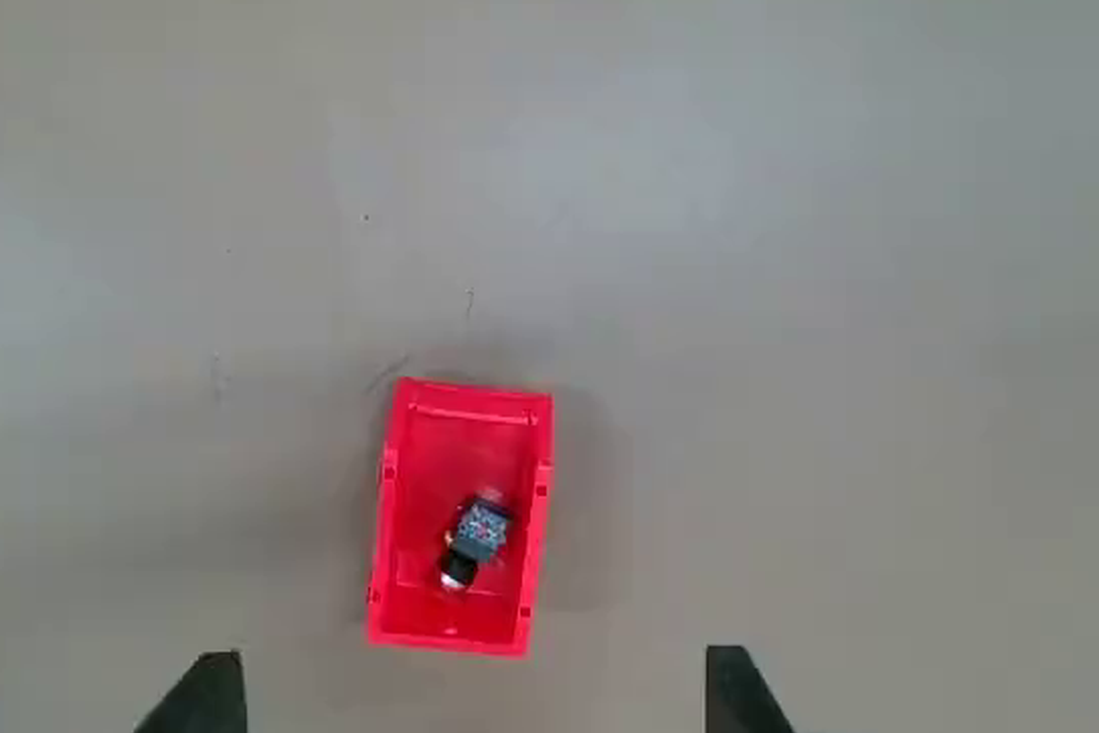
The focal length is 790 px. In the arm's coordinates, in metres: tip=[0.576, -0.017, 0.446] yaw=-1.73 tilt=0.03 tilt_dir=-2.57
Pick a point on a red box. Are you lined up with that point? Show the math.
Red box: at (462, 442)
Going straight down, the gripper lands at: (505, 373)
Error right in the image ≈ -0.033 m
Error up in the image ≈ -0.049 m
Image right, in the arm's axes = (cos(yaw), sin(yaw)) = (cos(-1.73), sin(-1.73)) = (-0.159, -0.987)
Image up, in the arm's axes = (-sin(yaw), cos(yaw)) = (0.987, -0.159)
Move = error right * image right + error up * image up = -0.033 * (-0.159, -0.987) + (-0.049) * (0.987, -0.159) = (-0.043, 0.040) m
Target = tip + move = (0.576, -0.017) + (-0.043, 0.040) = (0.533, 0.023) m
Distance to move = sqrt((-0.043)^2 + 0.040^2) = 0.059 m
Lined up (within 0.02 m)? 0.059 >= 0.02, so no
